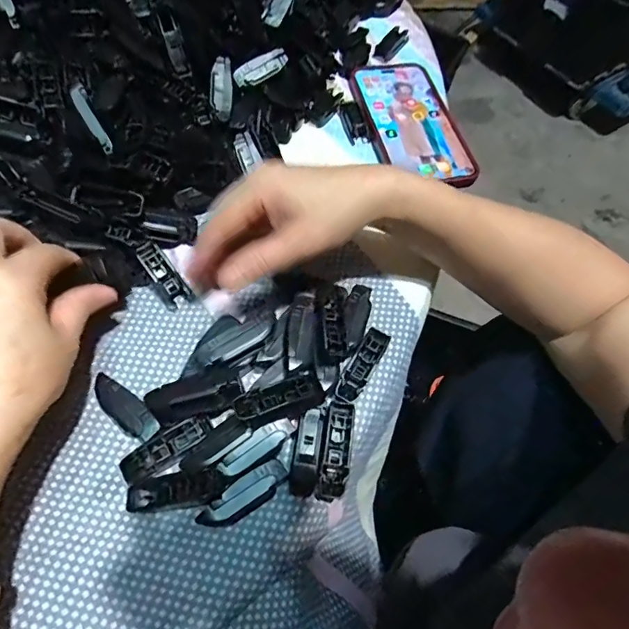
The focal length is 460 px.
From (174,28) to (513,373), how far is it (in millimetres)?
401

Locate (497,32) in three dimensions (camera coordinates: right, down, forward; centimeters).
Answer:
(71.9, -110.6, 180.6)

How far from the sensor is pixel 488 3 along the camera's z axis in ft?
6.154

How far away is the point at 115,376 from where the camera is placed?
0.990 feet

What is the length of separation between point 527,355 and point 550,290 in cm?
10.1

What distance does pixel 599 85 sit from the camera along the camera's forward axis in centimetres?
154.9

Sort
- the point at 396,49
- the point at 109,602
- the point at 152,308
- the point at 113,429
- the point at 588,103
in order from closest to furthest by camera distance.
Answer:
the point at 109,602 < the point at 113,429 < the point at 152,308 < the point at 396,49 < the point at 588,103

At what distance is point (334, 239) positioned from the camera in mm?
273

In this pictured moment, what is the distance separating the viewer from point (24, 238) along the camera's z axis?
0.262 meters

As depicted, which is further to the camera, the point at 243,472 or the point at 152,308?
the point at 152,308

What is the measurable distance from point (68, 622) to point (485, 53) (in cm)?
231.3

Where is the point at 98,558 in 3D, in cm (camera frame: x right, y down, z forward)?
(-11.8, 13.4, 25.3)

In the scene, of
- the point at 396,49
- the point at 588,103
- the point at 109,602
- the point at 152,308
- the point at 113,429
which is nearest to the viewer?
the point at 109,602

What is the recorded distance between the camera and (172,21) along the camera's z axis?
360mm

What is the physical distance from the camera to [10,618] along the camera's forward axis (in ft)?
0.784

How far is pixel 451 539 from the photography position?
1.343 feet

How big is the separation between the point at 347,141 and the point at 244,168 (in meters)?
0.105

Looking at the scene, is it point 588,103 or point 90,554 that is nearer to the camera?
point 90,554

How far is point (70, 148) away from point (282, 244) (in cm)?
17.0

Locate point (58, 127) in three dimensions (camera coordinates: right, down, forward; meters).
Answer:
(-0.173, -0.126, 0.310)

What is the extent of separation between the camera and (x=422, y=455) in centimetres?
51.0

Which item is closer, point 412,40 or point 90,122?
point 90,122

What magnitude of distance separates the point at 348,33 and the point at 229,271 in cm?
34.9
